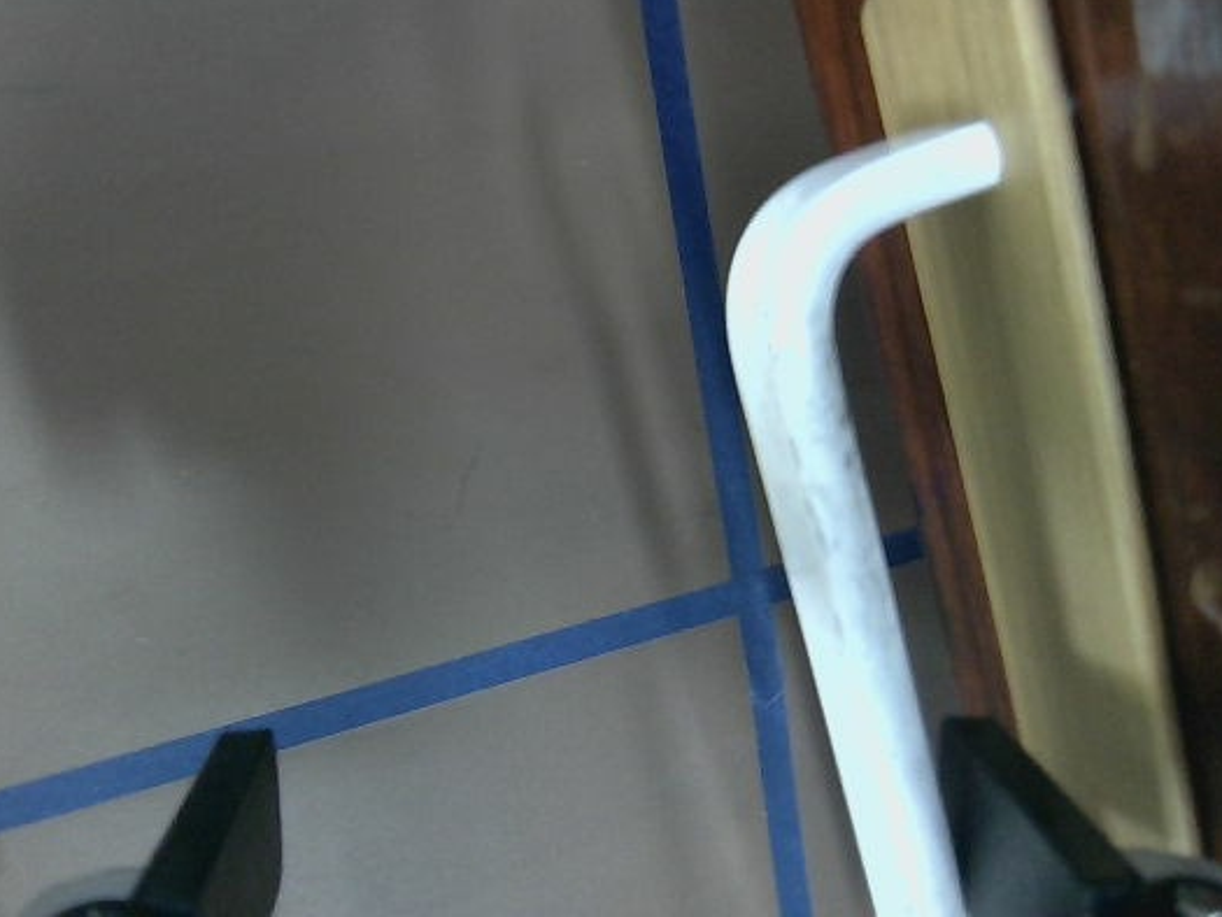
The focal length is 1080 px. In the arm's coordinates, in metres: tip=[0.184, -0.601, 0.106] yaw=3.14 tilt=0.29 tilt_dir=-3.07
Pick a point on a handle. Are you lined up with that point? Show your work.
Handle: at (822, 475)
Spot straight below the gripper: (435, 553)
Error right in the image ≈ 0.017 m
Error up in the image ≈ 0.046 m
Image right, in the arm's axes = (cos(yaw), sin(yaw)) = (cos(3.14), sin(3.14)) = (-1.000, 0.002)
Image up, in the arm's axes = (-sin(yaw), cos(yaw)) = (-0.002, -1.000)
Move = error right × image right + error up × image up = 0.017 × (-1.000, 0.002) + 0.046 × (-0.002, -1.000) = (-0.017, -0.046) m
New position = tip + move = (0.184, -0.601) + (-0.017, -0.046) = (0.167, -0.647) m
Distance to move = √((-0.017)² + (-0.046)²) = 0.049 m
Lined up (within 0.02 m)? 0.049 ≥ 0.02, so no
